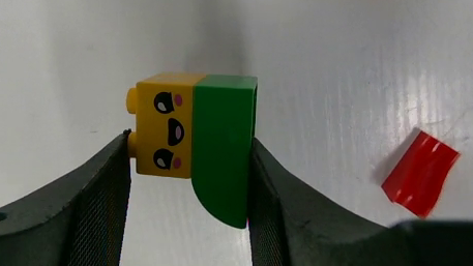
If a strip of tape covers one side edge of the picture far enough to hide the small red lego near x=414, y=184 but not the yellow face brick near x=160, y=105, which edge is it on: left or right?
Right.
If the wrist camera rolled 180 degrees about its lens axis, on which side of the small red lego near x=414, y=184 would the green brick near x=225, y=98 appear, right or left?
Right.
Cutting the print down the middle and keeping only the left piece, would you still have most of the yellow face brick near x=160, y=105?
Yes.
